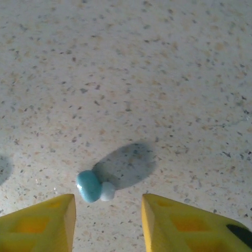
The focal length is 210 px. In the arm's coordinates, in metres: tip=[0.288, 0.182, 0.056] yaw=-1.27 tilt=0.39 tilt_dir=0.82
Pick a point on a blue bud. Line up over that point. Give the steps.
Blue bud: pixel (90, 186)
Where the gripper would land: (121, 171)
Error right in the picture ≈ -0.019 m
Error up in the picture ≈ -0.008 m
Picture right, in the arm's axes = (cos(yaw), sin(yaw)) = (cos(-1.27), sin(-1.27)) = (0.296, -0.955)
Picture up, in the arm's axes = (-sin(yaw), cos(yaw)) = (0.955, 0.296)
Move = error right × picture right + error up × picture up = -0.019 × (0.296, -0.955) + (-0.008) × (0.955, 0.296) = (-0.013, 0.016) m
Goal = tip + move = (0.288, 0.182) + (-0.013, 0.016) = (0.275, 0.198) m
Distance to move = √((-0.013)² + 0.016²) = 0.021 m
Lined up before the move (within 0.02 m)? 0.021 ≥ 0.02, so no
